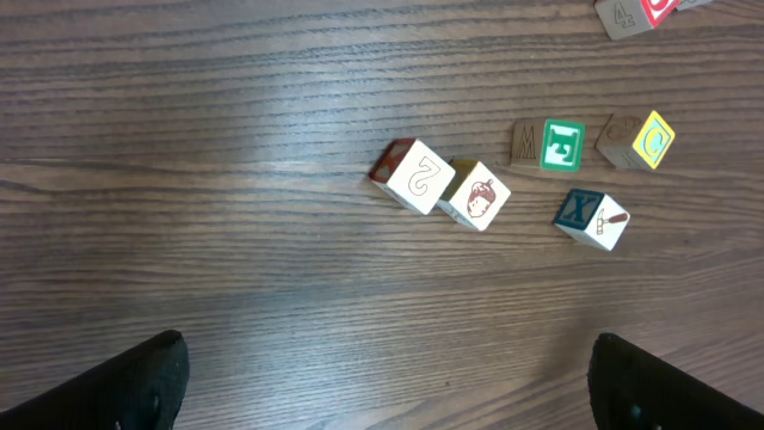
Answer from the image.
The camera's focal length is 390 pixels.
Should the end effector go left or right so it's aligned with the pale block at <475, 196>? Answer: Right.
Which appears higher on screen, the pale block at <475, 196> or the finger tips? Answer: The pale block at <475, 196>.
